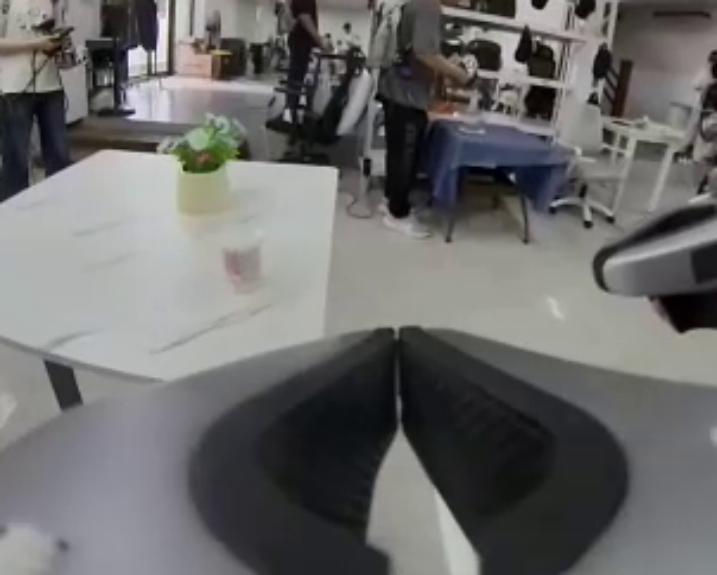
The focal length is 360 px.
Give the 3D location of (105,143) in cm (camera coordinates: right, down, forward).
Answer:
(-223.7, -107.7, 259.4)

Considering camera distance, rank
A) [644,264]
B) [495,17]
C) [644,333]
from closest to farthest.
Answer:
[644,264] < [644,333] < [495,17]

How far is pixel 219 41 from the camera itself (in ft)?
18.904

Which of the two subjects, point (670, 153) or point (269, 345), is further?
point (670, 153)

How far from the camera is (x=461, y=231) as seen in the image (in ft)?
7.531

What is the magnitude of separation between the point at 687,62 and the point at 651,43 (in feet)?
2.707

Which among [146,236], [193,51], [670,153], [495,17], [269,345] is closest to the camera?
[269,345]

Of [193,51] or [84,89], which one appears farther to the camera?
[193,51]

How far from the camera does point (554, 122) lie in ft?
9.543

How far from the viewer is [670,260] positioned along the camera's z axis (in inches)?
6.23

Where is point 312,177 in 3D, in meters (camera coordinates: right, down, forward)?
(-0.120, -0.272, 0.869)

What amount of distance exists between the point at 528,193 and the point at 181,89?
4.894 meters

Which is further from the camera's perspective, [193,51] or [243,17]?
[243,17]

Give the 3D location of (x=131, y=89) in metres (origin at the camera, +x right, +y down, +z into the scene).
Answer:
(-3.350, -2.565, 4.101)

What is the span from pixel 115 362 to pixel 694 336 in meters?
2.255

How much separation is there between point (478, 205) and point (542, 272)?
0.886 meters

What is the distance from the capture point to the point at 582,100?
2.586 meters

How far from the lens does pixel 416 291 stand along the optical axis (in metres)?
1.774

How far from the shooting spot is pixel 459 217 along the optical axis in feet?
8.014

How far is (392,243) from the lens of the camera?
2115mm

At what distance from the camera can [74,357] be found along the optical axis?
36.2cm

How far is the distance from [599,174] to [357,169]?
6.595ft

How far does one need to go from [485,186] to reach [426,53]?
118.6 centimetres
